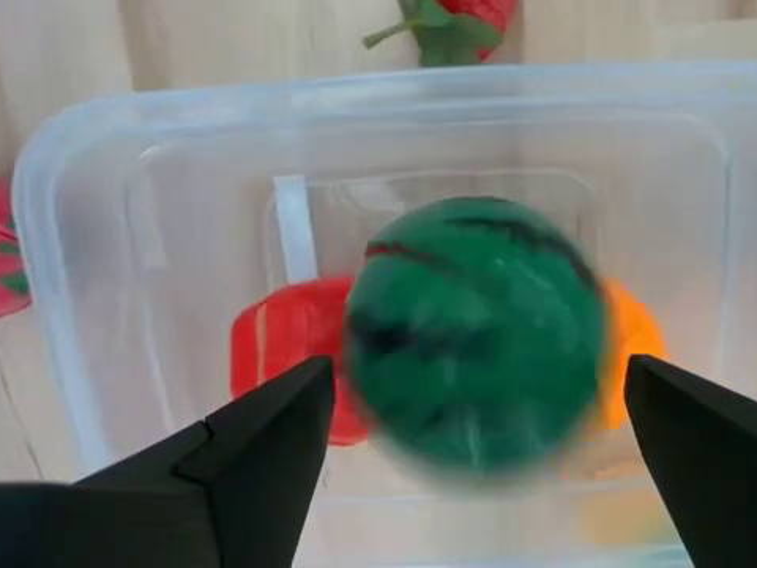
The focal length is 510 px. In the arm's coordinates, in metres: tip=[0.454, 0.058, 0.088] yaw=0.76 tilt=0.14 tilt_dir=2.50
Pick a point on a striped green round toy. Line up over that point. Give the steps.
Striped green round toy: pixel (477, 316)
Spot straight below the gripper: (487, 375)
Error right in the image ≈ -0.002 m
Error up in the image ≈ 0.013 m
Image right, in the arm's axes = (cos(yaw), sin(yaw)) = (cos(0.76), sin(0.76)) = (0.725, 0.689)
Image up, in the arm's axes = (-sin(yaw), cos(yaw)) = (-0.689, 0.725)
Move = error right × image right + error up × image up = -0.002 × (0.725, 0.689) + 0.013 × (-0.689, 0.725) = (-0.010, 0.008) m
New position = tip + move = (0.454, 0.058) + (-0.010, 0.008) = (0.444, 0.066) m
Length of the move = √((-0.010)² + 0.008²) = 0.013 m
Lined up already (within 0.02 m)? 0.013 < 0.02, so yes
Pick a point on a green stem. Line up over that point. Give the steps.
Green stem: pixel (374, 38)
Spot straight below the gripper: (487, 375)
Error right in the image ≈ -0.034 m
Error up in the image ≈ 0.086 m
Image right, in the arm's axes = (cos(yaw), sin(yaw)) = (cos(0.76), sin(0.76)) = (0.725, 0.689)
Image up, in the arm's axes = (-sin(yaw), cos(yaw)) = (-0.689, 0.725)
Move = error right × image right + error up × image up = -0.034 × (0.725, 0.689) + 0.086 × (-0.689, 0.725) = (-0.084, 0.039) m
New position = tip + move = (0.454, 0.058) + (-0.084, 0.039) = (0.370, 0.097) m
Length of the move = √((-0.084)² + 0.039²) = 0.093 m
Lined up already (within 0.02 m)? 0.093 ≥ 0.02, so no
